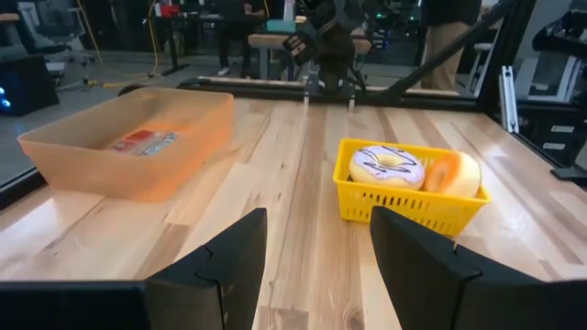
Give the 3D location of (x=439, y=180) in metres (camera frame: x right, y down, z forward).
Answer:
(0.157, 0.013, 0.322)

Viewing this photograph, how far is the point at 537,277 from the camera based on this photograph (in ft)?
0.907

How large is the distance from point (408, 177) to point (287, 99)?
482 mm

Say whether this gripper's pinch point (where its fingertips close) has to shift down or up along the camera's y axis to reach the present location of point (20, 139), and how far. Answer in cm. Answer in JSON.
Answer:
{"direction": "up", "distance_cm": 5.2}

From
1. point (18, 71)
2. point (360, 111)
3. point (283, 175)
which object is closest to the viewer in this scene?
point (283, 175)

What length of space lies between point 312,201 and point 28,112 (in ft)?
11.855

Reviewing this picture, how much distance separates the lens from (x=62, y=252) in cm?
28.6

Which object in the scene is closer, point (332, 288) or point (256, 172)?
point (332, 288)

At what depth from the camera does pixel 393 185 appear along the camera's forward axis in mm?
303

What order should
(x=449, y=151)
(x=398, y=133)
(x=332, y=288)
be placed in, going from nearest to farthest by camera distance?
1. (x=332, y=288)
2. (x=449, y=151)
3. (x=398, y=133)

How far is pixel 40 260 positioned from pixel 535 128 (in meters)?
0.916

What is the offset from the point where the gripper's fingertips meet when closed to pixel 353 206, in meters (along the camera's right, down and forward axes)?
(0.052, 0.022, 0.208)

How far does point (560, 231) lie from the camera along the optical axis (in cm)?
33.4

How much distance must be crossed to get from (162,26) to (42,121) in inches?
90.89

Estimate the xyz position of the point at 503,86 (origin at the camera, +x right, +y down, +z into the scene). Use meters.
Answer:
(0.445, -0.174, 0.630)

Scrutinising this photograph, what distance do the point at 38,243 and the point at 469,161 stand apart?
45.0 centimetres

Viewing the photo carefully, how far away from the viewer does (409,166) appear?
32.4cm

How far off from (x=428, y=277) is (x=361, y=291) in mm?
208

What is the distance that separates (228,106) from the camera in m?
0.512

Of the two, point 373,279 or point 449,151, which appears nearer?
point 373,279

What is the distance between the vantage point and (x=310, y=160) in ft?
1.523

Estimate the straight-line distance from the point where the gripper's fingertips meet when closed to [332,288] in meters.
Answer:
0.175

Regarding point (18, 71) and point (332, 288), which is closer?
point (332, 288)

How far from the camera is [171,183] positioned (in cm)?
37.6

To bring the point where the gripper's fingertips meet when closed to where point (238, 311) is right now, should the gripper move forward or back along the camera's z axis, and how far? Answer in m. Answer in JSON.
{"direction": "back", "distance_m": 0.040}

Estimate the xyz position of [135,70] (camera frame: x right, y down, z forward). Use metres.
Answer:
(-2.288, -1.397, 4.207)

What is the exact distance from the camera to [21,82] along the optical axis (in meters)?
2.758
